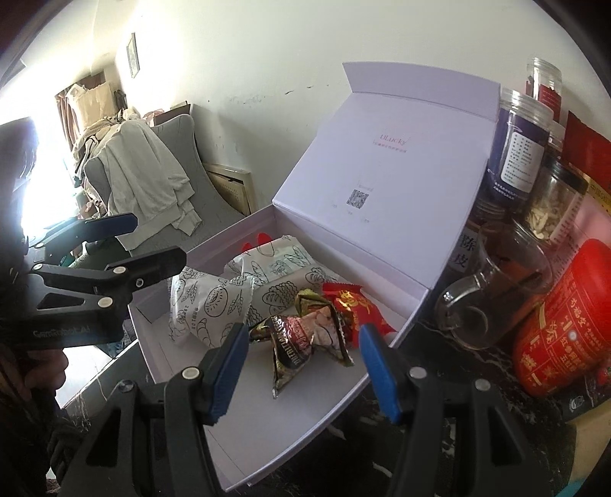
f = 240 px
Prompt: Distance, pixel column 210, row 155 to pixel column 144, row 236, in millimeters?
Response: They're about 471 mm apart.

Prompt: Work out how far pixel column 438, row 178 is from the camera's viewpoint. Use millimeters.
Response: It's about 196 mm away.

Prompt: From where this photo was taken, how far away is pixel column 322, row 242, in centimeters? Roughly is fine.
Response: The depth is 27 cm.

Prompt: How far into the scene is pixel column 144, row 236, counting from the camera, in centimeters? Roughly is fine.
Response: The depth is 65 cm.

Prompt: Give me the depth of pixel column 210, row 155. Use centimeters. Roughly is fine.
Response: Pixel column 210, row 155 sits about 89 cm away.

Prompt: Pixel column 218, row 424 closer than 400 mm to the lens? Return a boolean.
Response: true

